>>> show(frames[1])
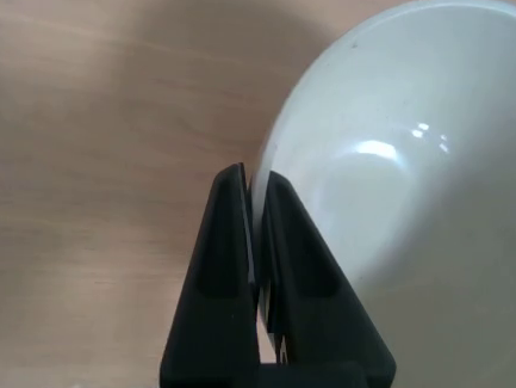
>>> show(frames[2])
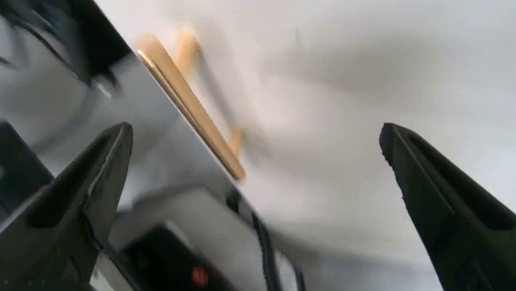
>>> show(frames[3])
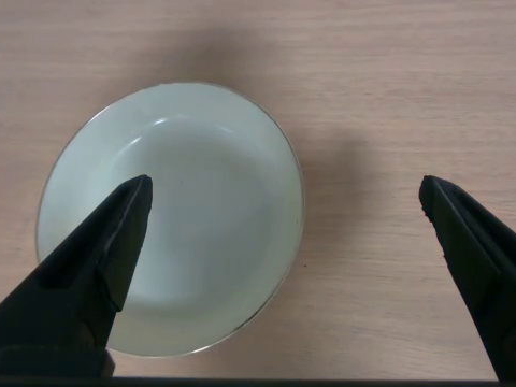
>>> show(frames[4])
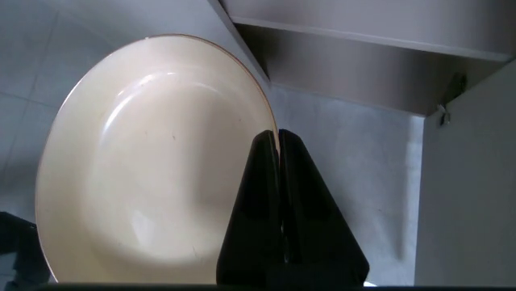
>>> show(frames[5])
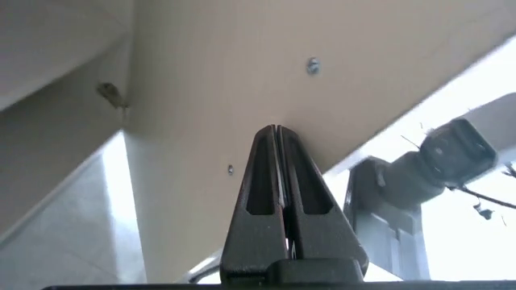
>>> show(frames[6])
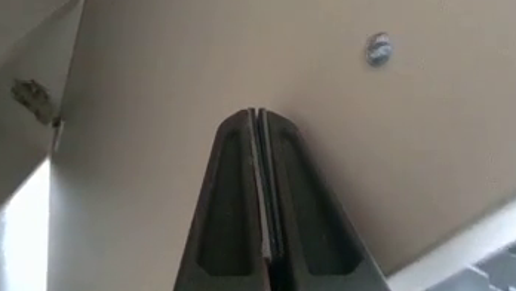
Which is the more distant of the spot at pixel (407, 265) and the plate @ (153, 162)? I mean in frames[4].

spot at pixel (407, 265)

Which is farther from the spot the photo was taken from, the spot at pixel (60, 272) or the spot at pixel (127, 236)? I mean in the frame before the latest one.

spot at pixel (127, 236)

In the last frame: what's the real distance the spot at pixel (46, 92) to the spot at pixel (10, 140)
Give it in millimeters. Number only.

115

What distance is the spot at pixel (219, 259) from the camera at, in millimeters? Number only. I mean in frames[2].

573

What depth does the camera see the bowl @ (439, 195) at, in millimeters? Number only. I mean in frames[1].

184

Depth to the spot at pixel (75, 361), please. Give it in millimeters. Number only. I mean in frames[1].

128

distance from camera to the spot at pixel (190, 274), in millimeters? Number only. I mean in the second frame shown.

562

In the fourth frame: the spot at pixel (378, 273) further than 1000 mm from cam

No

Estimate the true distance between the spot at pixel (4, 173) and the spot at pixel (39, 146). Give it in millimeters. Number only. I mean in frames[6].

62

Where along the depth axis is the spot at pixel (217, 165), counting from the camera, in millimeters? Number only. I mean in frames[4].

164

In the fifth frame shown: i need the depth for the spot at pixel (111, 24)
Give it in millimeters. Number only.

451

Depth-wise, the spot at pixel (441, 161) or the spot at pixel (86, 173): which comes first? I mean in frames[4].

spot at pixel (86, 173)

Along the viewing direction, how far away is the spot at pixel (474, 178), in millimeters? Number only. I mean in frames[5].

343

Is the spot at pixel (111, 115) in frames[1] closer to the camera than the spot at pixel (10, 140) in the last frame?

Yes

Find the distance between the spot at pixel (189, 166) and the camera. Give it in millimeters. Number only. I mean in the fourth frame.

171

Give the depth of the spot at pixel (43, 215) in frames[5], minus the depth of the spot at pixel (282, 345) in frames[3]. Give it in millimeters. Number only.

416

